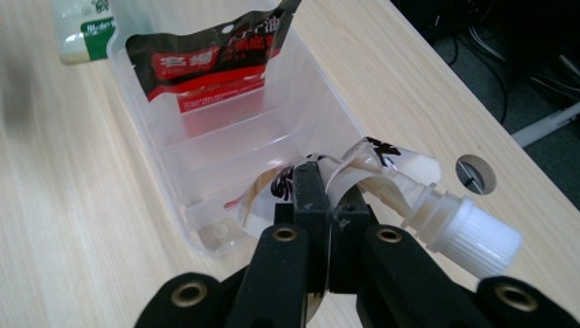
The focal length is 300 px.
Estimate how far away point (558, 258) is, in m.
0.308
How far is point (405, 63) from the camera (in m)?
0.393
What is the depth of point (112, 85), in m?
0.307
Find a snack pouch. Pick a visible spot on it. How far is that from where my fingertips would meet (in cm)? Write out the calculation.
Where the fingertips would meet: at (313, 181), depth ~ 11.2 cm
Snack pouch: at (204, 64), depth ~ 20.8 cm
Ahead = object depth - fingertip depth = 20.8 - 11.2 = 9.6 cm
Right of the fingertips ~ -6.9 cm
Down from the fingertips ~ -7.6 cm
Total distance = sqrt(ahead**2 + right**2 + down**2) = sqrt(9.6**2 + (-6.9)**2 + (-7.6)**2) = 14.1 cm
